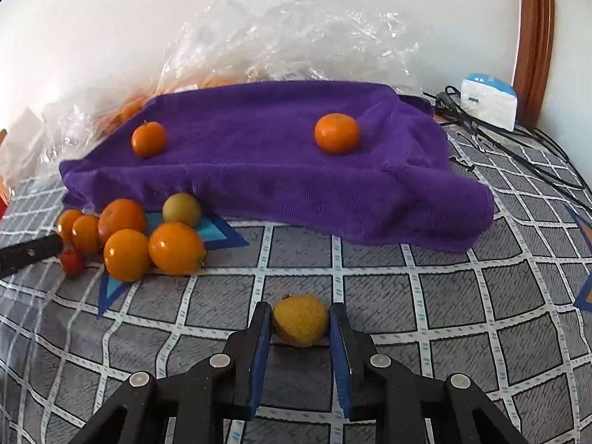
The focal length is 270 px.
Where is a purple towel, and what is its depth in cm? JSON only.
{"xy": [242, 149], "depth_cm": 23.6}
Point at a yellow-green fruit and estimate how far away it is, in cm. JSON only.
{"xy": [300, 318], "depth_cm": 10.8}
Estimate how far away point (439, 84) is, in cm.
39.0
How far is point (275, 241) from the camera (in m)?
0.164
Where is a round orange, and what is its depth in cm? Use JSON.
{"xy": [177, 251], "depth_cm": 14.0}
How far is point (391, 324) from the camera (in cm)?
12.2
